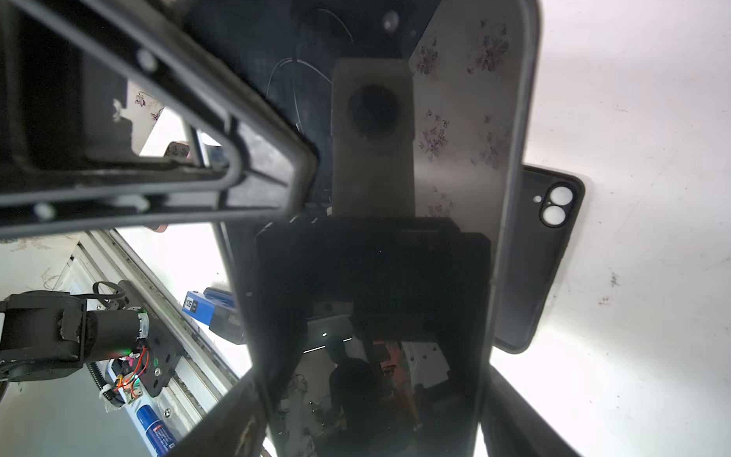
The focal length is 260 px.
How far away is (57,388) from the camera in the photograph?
0.47m

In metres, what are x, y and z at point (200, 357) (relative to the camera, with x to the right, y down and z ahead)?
(-0.220, 0.162, 0.358)

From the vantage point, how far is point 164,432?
33.4 cm

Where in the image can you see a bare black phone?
(456,117)

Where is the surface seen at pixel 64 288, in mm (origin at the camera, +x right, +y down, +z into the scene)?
(-594, 111, 532)

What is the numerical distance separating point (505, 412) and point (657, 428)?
0.21 meters

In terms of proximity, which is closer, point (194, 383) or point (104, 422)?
point (194, 383)

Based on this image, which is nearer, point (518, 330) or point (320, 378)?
point (320, 378)

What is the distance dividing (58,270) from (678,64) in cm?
97.9

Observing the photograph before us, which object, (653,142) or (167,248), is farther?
(167,248)

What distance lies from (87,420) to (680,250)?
749mm

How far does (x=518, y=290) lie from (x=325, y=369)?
203 mm

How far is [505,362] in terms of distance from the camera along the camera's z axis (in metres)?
0.22

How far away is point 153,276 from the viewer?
439mm

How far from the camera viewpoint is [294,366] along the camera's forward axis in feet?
0.26

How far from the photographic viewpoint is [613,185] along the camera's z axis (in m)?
0.22

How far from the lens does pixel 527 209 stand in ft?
0.77

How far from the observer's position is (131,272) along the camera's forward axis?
46.1cm

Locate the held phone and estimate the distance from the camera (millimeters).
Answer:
(534,259), 224 millimeters
